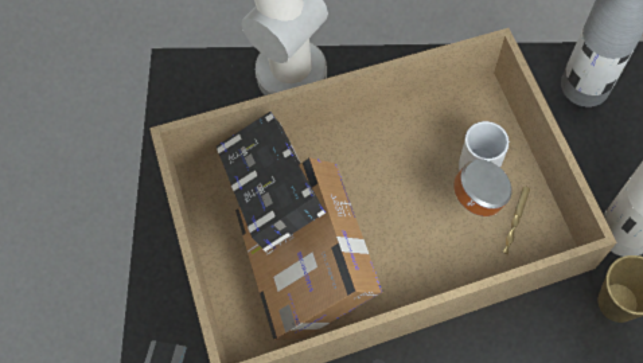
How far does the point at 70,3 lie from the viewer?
2511 millimetres

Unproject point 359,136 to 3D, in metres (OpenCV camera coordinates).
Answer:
(0.065, -0.077, 1.384)

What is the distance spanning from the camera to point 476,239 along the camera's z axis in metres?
1.301

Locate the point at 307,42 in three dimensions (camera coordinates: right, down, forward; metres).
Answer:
(-0.023, -0.226, 1.320)

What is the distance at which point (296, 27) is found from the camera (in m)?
1.246

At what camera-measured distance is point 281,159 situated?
1.213 m

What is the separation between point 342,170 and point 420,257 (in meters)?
0.197

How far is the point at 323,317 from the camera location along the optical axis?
3.871 ft

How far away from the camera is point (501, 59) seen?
1373mm

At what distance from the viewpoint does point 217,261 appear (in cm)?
130.2

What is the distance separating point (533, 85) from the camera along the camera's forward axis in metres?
1.280
